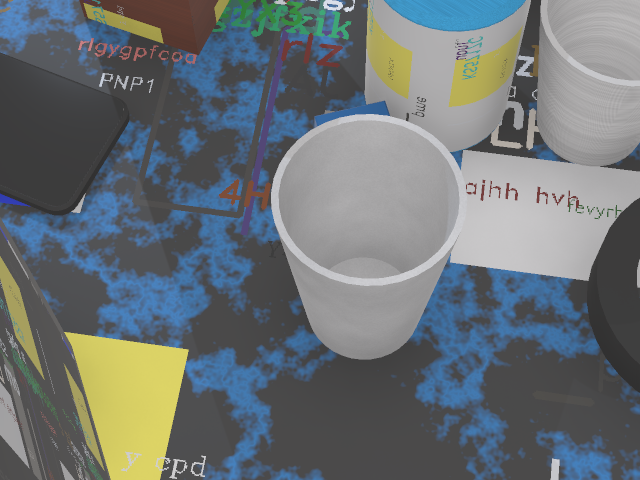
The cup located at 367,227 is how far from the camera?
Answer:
around 538 millimeters
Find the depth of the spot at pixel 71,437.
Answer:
around 327 millimeters
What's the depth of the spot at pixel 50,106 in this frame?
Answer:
around 597 millimeters
